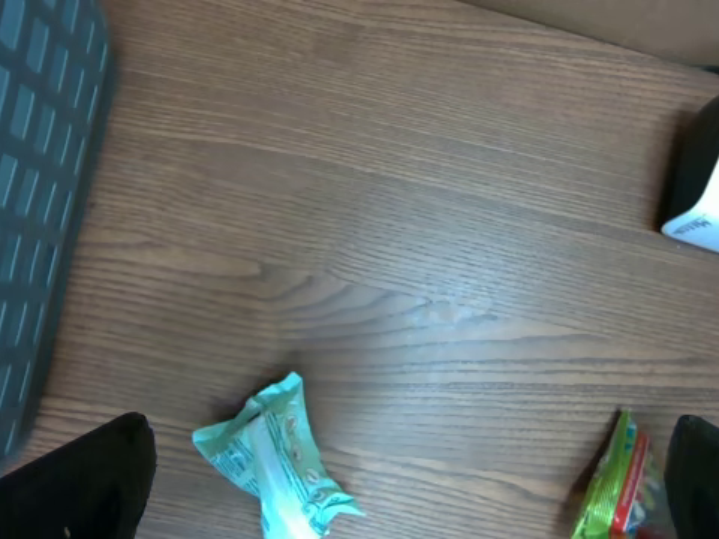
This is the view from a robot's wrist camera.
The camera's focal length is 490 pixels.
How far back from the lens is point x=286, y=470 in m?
0.317 m
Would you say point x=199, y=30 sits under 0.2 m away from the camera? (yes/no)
No
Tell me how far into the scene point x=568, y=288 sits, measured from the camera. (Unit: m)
0.385 m
